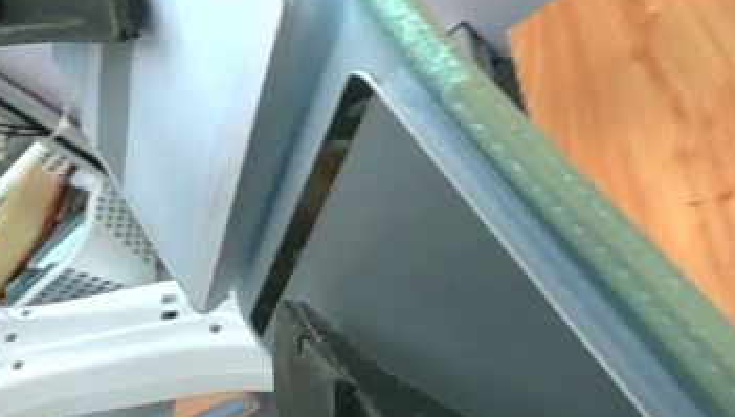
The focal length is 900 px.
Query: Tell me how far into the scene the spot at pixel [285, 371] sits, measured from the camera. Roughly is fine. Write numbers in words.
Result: Fourteen centimetres.
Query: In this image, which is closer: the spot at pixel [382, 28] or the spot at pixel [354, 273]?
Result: The spot at pixel [382, 28].
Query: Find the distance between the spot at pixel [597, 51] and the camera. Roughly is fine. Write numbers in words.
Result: Sixty-two centimetres.
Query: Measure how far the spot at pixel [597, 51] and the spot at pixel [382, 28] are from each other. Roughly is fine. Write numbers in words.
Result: Fifty-three centimetres.
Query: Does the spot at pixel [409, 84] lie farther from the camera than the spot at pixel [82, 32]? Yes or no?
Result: No.
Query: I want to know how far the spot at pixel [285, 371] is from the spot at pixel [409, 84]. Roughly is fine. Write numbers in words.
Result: Five centimetres.
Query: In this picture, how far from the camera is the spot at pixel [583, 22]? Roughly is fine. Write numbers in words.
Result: Sixty-five centimetres.
